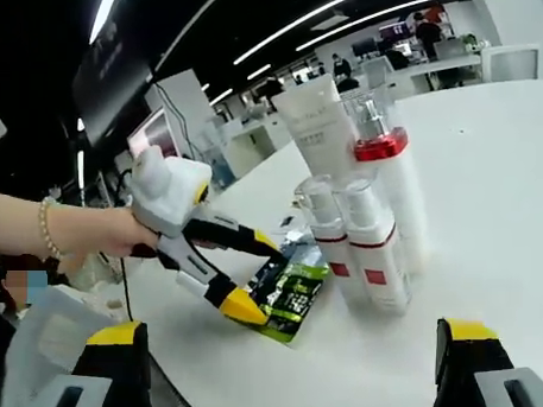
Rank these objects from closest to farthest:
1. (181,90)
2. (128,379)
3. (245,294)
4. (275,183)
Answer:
(128,379)
(245,294)
(275,183)
(181,90)

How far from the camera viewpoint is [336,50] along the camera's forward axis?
4603 mm

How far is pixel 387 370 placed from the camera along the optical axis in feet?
0.45

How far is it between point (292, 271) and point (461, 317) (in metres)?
0.20

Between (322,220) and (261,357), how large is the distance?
0.472ft

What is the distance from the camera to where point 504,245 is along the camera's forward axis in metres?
0.16

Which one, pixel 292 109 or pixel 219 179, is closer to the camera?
pixel 292 109

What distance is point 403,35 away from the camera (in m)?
3.52

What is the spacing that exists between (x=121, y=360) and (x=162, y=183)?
17.3cm

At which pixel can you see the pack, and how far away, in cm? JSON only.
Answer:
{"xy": [292, 285], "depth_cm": 27.0}

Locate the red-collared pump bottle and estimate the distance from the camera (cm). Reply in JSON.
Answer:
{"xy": [390, 184], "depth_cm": 16.5}

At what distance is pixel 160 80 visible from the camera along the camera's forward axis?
397.6cm

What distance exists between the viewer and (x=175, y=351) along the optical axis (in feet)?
0.86

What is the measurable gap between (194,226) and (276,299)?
0.414 ft

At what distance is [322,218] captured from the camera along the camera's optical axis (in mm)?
173

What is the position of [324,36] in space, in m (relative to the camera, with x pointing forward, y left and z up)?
(4.549, -1.087, 3.698)

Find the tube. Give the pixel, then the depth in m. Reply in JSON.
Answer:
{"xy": [316, 125], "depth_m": 0.196}

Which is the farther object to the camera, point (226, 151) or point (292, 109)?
point (226, 151)

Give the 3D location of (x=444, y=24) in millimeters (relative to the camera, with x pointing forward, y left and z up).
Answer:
(3069, -3257, 3602)

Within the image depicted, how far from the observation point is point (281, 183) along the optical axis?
63.0cm
